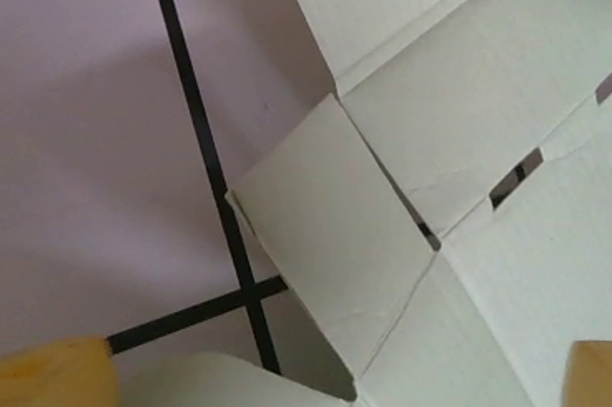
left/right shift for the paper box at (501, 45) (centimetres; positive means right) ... 4
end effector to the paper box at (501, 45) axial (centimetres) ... 9
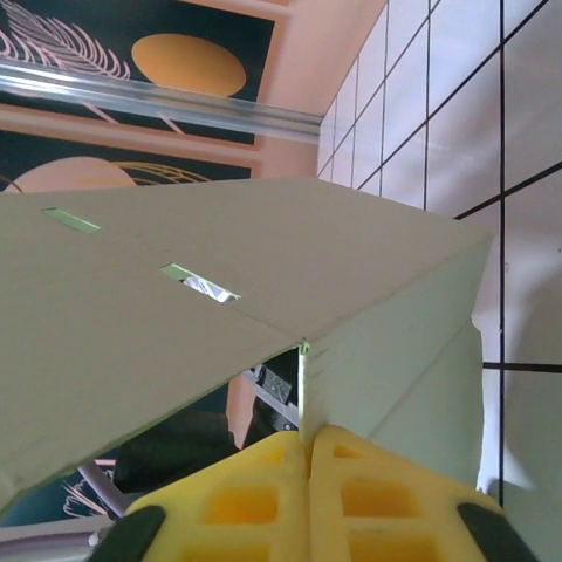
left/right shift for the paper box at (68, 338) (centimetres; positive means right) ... -4
